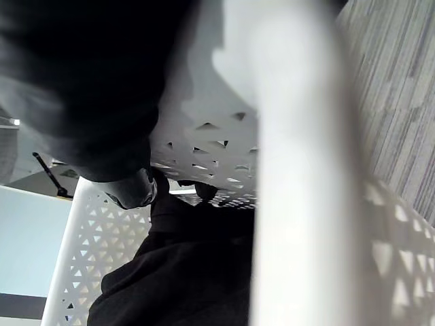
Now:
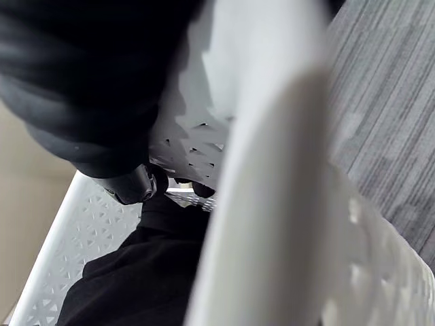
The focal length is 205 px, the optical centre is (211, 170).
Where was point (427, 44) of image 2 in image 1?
[410, 117]
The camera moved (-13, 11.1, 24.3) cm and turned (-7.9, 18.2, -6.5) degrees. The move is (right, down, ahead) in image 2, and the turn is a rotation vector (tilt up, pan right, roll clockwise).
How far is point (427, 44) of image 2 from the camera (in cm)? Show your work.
Match in image 1: (410, 117)
Lens distortion: too large to triangulate
Estimated depth ≈ 46.3 cm
